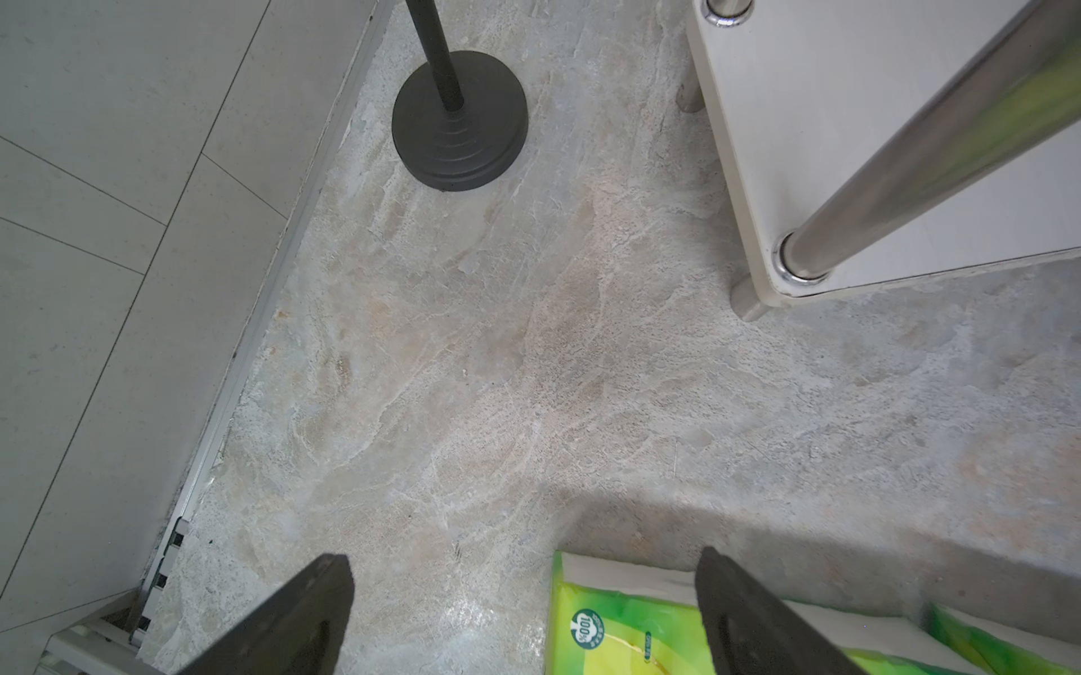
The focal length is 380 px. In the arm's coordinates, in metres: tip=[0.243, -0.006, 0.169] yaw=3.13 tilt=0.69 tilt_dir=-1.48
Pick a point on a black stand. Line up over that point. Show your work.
Black stand: pixel (459, 122)
Going straight down, the gripper lands at: (547, 487)
Gap right in the image ~ -0.063 m
Gap up in the image ~ 0.254 m
Image right, in the arm's axes = (cos(yaw), sin(yaw)) = (cos(3.13), sin(3.13)) = (-1.000, 0.012)
Image up, in the arm's axes = (-sin(yaw), cos(yaw)) = (-0.012, -1.000)
Move = gap right * image right + gap up * image up = -0.063 * (-1.000, 0.012) + 0.254 * (-0.012, -1.000) = (0.060, -0.255) m
Target = tip + move = (0.243, -0.006) + (0.060, -0.255) = (0.303, -0.261) m
Distance to move = sqrt(0.060**2 + (-0.255)**2) = 0.262 m
Lined up before moving (within 0.02 m)? 0.262 >= 0.02, so no
